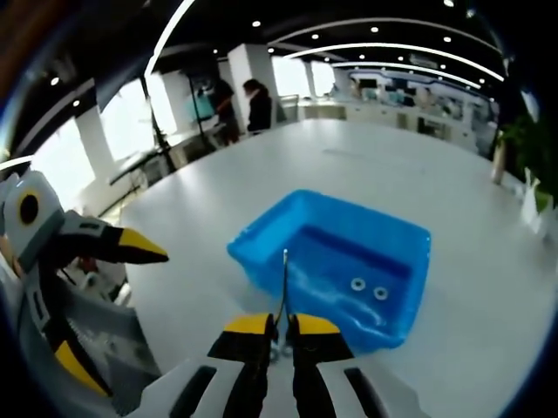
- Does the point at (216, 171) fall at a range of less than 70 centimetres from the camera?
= yes
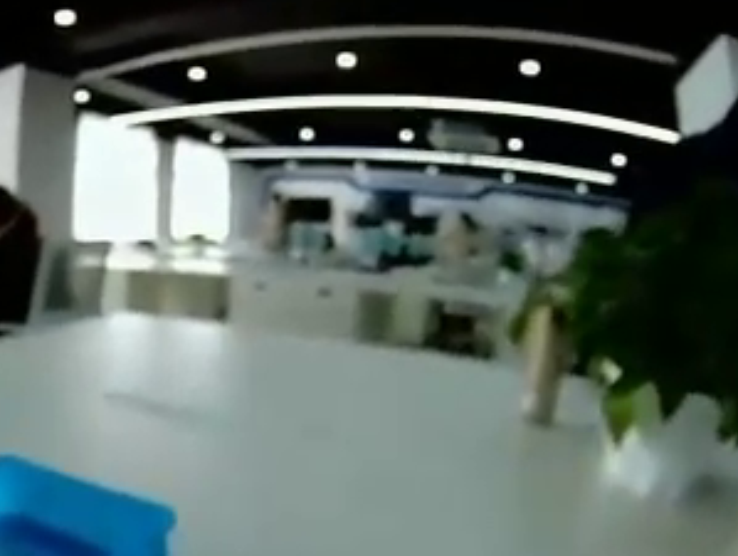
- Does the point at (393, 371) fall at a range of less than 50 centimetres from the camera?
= no
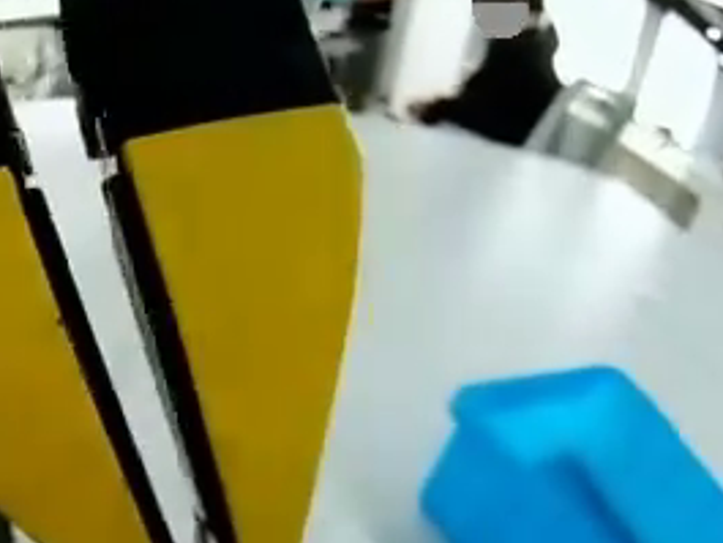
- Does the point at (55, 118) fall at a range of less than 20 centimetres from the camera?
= no
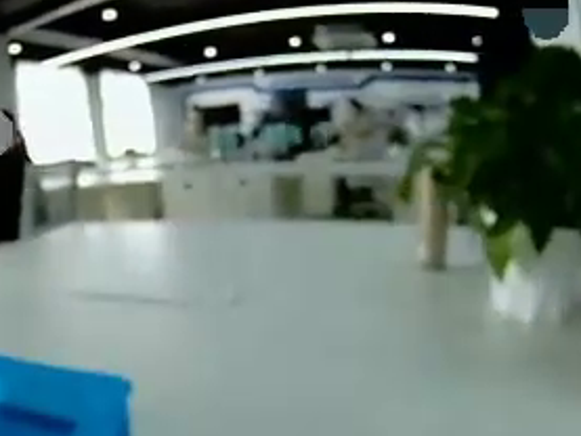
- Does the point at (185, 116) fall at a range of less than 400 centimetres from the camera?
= no
